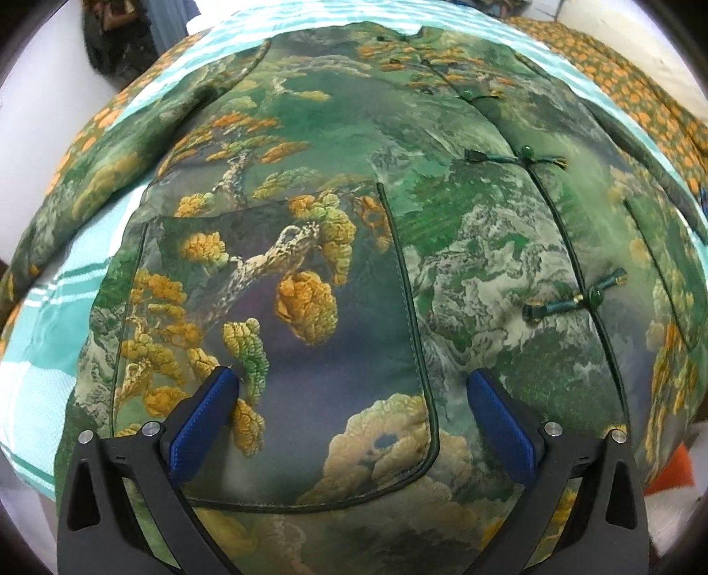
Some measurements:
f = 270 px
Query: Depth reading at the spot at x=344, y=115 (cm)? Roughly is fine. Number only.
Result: 16
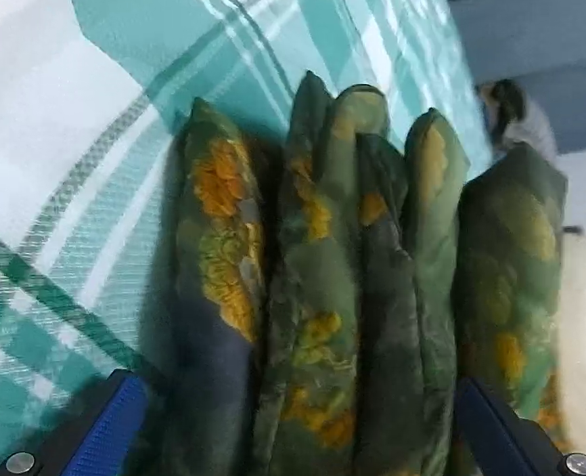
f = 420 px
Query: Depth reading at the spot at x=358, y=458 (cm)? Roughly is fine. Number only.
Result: 10
